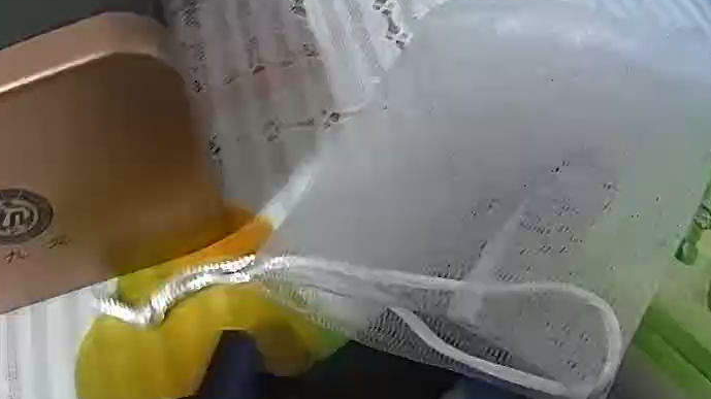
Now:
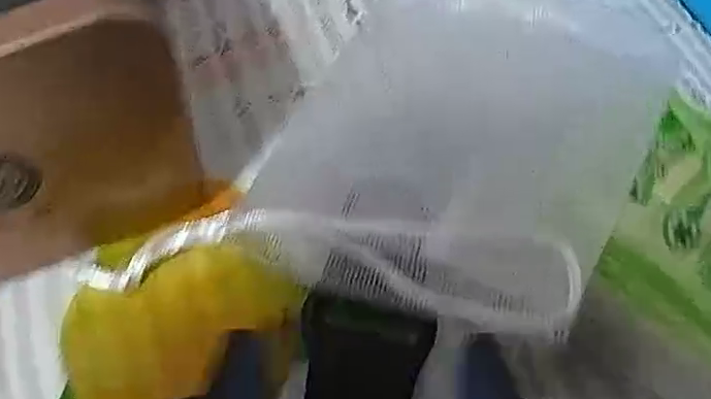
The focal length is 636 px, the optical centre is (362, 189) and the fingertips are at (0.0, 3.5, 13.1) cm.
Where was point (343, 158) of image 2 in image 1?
[377, 192]
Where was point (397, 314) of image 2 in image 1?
[425, 363]
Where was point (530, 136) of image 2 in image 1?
[577, 170]
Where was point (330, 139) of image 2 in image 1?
[364, 172]
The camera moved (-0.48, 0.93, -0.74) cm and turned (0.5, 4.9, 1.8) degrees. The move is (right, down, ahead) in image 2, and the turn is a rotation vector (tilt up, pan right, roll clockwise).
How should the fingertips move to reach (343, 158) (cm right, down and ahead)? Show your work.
Match in image 1: (377, 192)
Lens distortion: small
With the camera's turn undone = (377, 192) rotated by (-0.5, -4.9, -1.8) degrees = (323, 198)
Shift in y = 198 - 158 = 40 px
Pixels from centre = 198 - 189 = 9 px
Depth = (focal length * move down - pixels from centre * move ahead) / shift = (636 * 0.93 - 9 * (-0.74)) / 40 = (591.48 - (-6.66)) / 40 = 598.14 / 40 = 15.0 cm
Right of the camera = (x - centre x) * depth / focal length = (343 - 362) * 15.0 / 636 = -0.4 cm
Down from the camera = (y - centre y) * depth / focal length = (158 - 189) * 15.0 / 636 = -0.7 cm
From the fingertips = (right, down, depth) - fingertips = (-0.4, -0.7, 15.0) - (0.0, 3.5, 13.1) = (-0.4, -4.2, 1.9) cm
Between the fingers? no
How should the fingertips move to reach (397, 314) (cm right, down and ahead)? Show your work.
Match in image 1: (425, 363)
Lens distortion: small
With the camera's turn undone = (425, 363) rotated by (-0.5, -4.9, -1.8) degrees = (376, 367)
Shift in y = 367 - 314 = 53 px
Pixels from centre = 367 - 189 = 178 px
Depth = (focal length * move down - pixels from centre * move ahead) / shift = (636 * 0.93 - 178 * (-0.74)) / 53 = (591.48 - (-131.72)) / 53 = 723.2 / 53 = 13.6 cm
Right of the camera = (x - centre x) * depth / focal length = (397 - 362) * 13.6 / 636 = 0.7 cm
Down from the camera = (y - centre y) * depth / focal length = (314 - 189) * 13.6 / 636 = 2.7 cm
From the fingertips = (right, down, depth) - fingertips = (0.7, 2.7, 13.6) - (0.0, 3.5, 13.1) = (0.7, -0.8, 0.5) cm
Between the fingers? maybe
